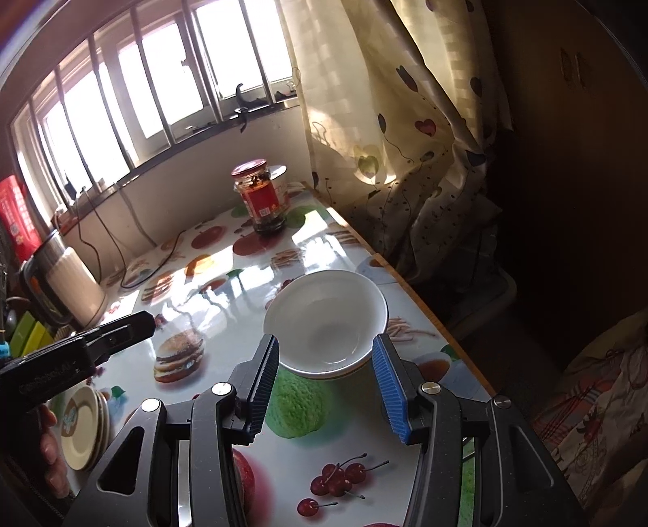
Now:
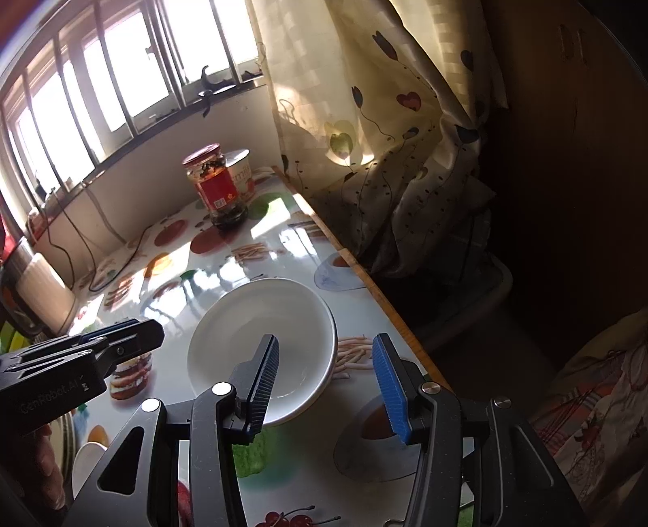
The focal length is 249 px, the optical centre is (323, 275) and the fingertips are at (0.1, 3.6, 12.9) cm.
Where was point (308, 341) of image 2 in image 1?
[358, 320]
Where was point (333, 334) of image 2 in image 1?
[385, 313]
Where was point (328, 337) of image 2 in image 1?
[380, 315]
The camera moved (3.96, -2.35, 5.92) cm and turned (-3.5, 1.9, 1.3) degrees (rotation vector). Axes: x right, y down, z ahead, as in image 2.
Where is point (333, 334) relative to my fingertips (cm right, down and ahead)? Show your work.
In image 1: (385, 313)
Lens distortion: small
With the camera's turn undone = (385, 313) rotated by (3.5, -1.9, -1.3) degrees = (377, 296)
Parallax in x = 377 − 333 = 44 px
Pixels from centre = 377 − 323 = 54 px
Depth = (focal length × move right − pixels from centre × move ahead) ÷ parallax = (249 × 3.96 − 54 × 5.92) ÷ 44 = (986.04 − 319.68) ÷ 44 = 666.36 ÷ 44 = 15.1 cm
Right of the camera = (x − centre x) × depth ÷ focal length = (333 − 323) × 15.1 ÷ 249 = 0.6 cm
Down from the camera = (y − centre y) × depth ÷ focal length = (334 − 275) × 15.1 ÷ 249 = 3.6 cm
From the fingertips = (right, down, depth) − fingertips = (0.6, 3.6, 15.1) − (0.1, 3.6, 12.9) = (0.5, 0.0, 2.2) cm
Would the fingertips close on that exact spot? no
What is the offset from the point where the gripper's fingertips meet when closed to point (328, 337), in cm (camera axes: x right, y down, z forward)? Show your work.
In image 1: (380, 315)
Lens distortion: small
With the camera's turn undone = (380, 315) rotated by (3.5, -1.9, -1.3) degrees = (372, 298)
Parallax in x = 372 − 328 = 44 px
Pixels from centre = 372 − 323 = 49 px
Depth = (focal length × move right − pixels from centre × move ahead) ÷ parallax = (249 × 3.96 − 49 × 5.92) ÷ 44 = (986.04 − 290.08) ÷ 44 = 695.96 ÷ 44 = 15.8 cm
Right of the camera = (x − centre x) × depth ÷ focal length = (328 − 323) × 15.8 ÷ 249 = 0.3 cm
Down from the camera = (y − centre y) × depth ÷ focal length = (337 − 275) × 15.8 ÷ 249 = 3.9 cm
From the fingertips = (right, down, depth) − fingertips = (0.3, 3.9, 15.8) − (0.1, 3.6, 12.9) = (0.2, 0.3, 2.9) cm
Would the fingertips close on that exact spot? no
